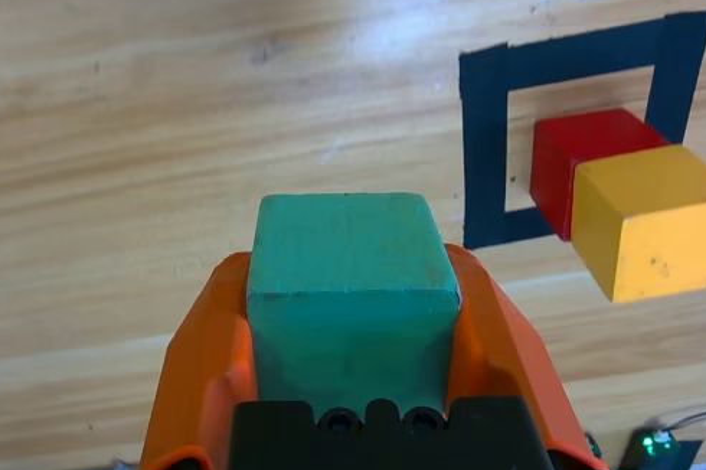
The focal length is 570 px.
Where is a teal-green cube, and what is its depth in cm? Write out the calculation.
Position in the image: (353, 297)
Edges: (247, 307), (460, 303)
Span in the image = √((460 − 247)² + (307 − 303)²) = 213 px
Physical span ≈ 4.0 cm
Depth = focal length × physical span ÷ span in the image = 570 × 4.0 ÷ 213 = 10.7 cm
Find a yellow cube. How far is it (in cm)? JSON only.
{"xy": [657, 215], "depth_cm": 18.8}
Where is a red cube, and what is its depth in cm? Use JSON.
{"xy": [566, 140], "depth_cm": 23.4}
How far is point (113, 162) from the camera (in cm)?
25.7
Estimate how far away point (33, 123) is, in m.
0.245
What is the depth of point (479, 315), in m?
0.106
